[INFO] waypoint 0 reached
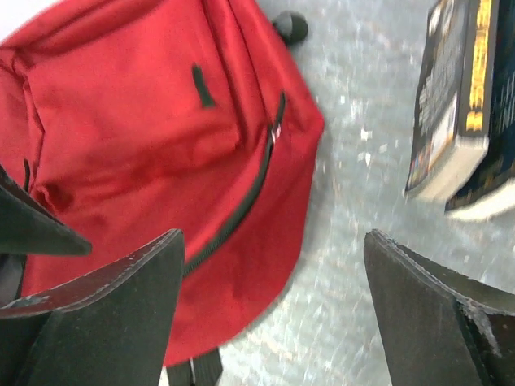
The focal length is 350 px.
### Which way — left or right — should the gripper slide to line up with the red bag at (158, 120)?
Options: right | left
left

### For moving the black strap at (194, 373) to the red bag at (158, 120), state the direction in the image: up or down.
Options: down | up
up

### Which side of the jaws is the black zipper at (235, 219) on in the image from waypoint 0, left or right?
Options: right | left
left

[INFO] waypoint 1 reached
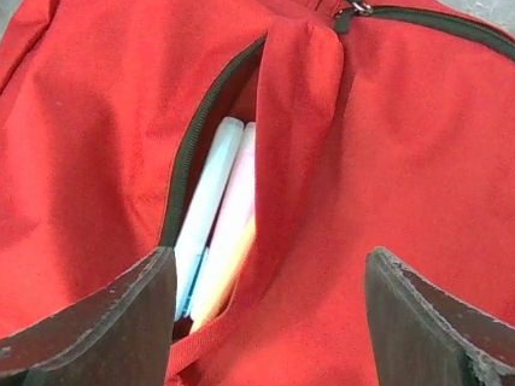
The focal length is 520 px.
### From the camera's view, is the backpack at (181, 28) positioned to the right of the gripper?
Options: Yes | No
No

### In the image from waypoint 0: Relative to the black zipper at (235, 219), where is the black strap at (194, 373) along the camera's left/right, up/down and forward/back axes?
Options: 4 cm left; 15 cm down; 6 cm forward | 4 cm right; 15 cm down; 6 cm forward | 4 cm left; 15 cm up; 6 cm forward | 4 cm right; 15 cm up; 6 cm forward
4 cm left; 15 cm down; 6 cm forward

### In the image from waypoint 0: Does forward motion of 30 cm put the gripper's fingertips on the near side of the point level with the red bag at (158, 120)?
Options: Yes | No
No

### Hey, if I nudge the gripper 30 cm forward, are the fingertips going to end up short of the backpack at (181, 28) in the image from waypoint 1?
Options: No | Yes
No

